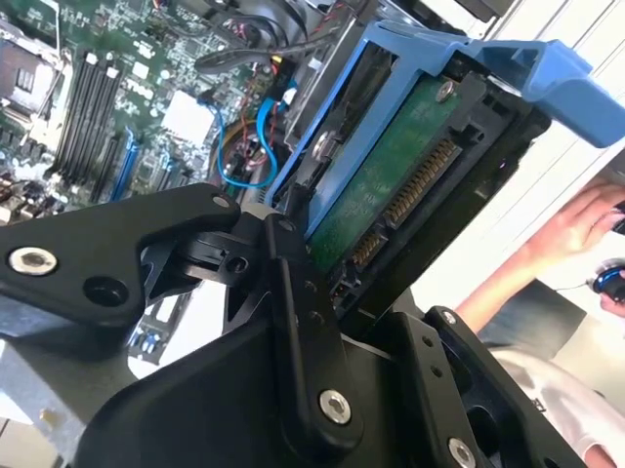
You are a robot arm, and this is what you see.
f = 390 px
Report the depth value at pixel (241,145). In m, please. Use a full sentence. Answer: The distance between the lens and pixel (241,145) is 0.386 metres.
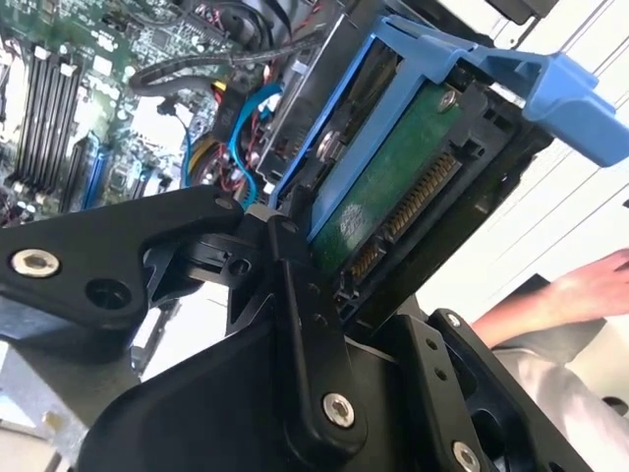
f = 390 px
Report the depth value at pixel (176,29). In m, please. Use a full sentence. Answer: The distance between the lens and pixel (176,29) is 0.311 metres.
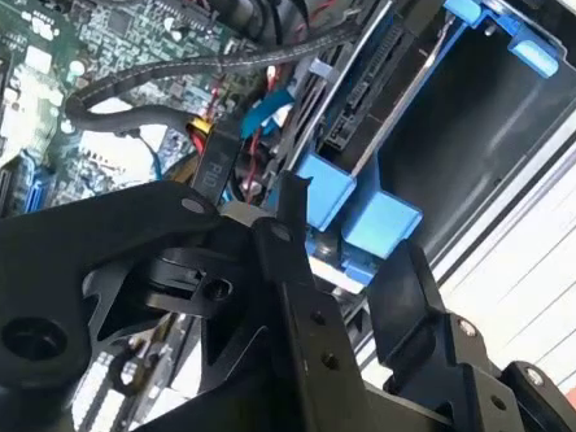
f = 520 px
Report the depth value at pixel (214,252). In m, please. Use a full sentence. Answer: The distance between the lens and pixel (214,252) is 0.110 metres.
